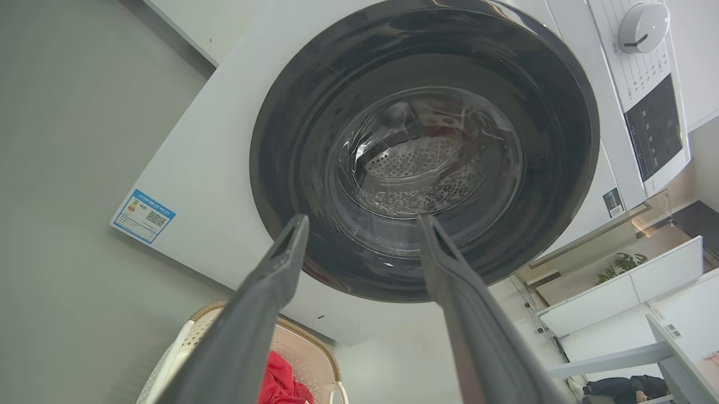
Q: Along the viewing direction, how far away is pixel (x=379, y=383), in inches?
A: 30.8 inches.
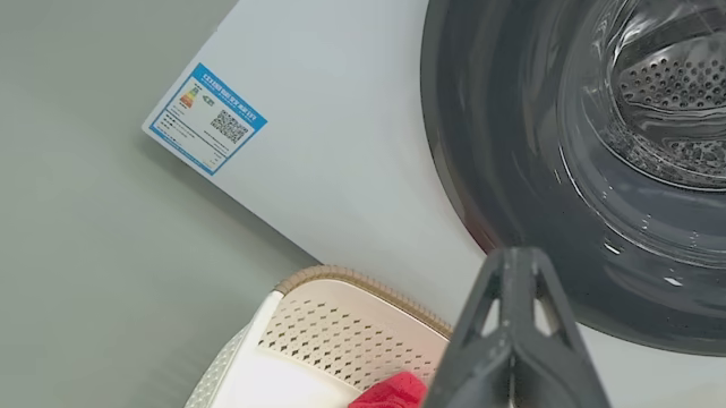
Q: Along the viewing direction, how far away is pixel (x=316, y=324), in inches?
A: 18.9 inches.
